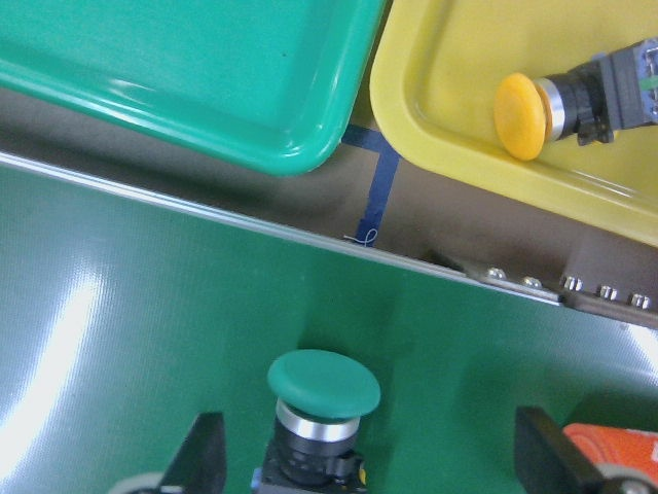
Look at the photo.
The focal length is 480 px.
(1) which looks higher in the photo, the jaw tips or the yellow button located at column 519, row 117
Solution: The yellow button located at column 519, row 117.
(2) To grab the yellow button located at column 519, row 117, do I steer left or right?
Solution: Right.
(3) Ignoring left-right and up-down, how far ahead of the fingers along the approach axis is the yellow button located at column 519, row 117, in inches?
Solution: 2.4 inches.
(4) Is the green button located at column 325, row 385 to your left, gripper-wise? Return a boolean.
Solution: True
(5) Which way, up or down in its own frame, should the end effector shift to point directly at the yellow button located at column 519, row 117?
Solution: Up.
